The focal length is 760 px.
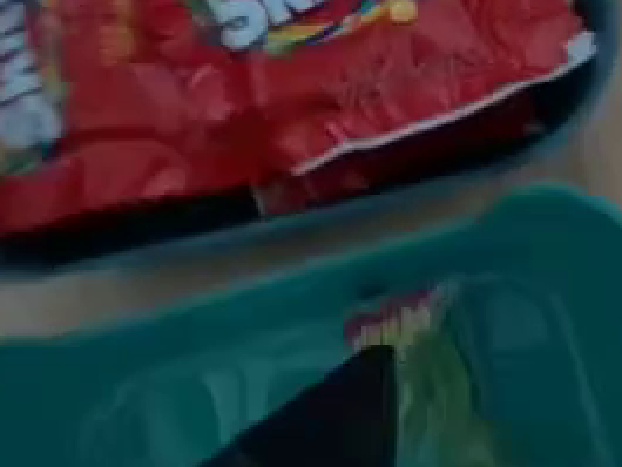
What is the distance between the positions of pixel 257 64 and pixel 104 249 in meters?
0.057

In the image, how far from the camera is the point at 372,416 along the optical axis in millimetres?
88

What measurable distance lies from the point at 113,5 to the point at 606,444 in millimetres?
150

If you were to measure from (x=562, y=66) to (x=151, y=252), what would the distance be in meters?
0.097

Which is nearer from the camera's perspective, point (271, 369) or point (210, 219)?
point (210, 219)

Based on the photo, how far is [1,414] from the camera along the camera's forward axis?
17.9cm

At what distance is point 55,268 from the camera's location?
17.2 cm

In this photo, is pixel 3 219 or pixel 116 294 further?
pixel 116 294

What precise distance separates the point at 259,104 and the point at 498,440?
0.335 feet

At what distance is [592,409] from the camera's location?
0.599 feet

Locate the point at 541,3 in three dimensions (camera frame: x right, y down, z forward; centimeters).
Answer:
(4.8, -4.8, 15.5)

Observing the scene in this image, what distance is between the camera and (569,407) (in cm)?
18.5

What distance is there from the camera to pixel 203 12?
155mm

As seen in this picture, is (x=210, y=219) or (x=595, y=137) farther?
(x=595, y=137)

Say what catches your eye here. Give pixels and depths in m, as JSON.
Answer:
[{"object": "pale green candy", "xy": [435, 383], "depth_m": 0.191}]

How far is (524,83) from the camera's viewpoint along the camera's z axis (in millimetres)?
153

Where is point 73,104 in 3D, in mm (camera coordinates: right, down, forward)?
(-47, -26, 167)

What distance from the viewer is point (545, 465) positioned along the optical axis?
0.184m
